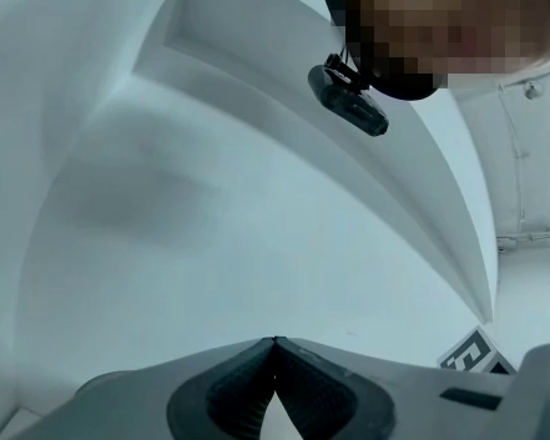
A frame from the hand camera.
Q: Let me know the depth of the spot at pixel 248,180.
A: around 0.29 m
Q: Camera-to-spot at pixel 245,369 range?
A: around 0.07 m
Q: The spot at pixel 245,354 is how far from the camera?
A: around 0.08 m
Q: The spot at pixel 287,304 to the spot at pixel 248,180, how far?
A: around 0.21 m
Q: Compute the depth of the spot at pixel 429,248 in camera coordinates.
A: around 0.58 m
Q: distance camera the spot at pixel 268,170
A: around 0.31 m
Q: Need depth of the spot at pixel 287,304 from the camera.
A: around 0.28 m
